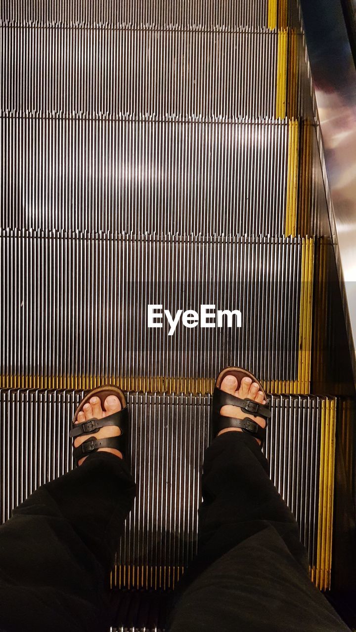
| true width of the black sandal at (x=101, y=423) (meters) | 0.114 |
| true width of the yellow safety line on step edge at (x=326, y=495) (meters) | 0.026 |
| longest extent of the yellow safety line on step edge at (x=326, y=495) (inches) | 14.5 |
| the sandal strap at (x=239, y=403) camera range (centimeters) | 86.9 |
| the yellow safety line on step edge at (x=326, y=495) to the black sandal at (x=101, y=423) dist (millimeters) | 455 |
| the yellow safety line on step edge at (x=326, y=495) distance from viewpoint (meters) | 0.854 |
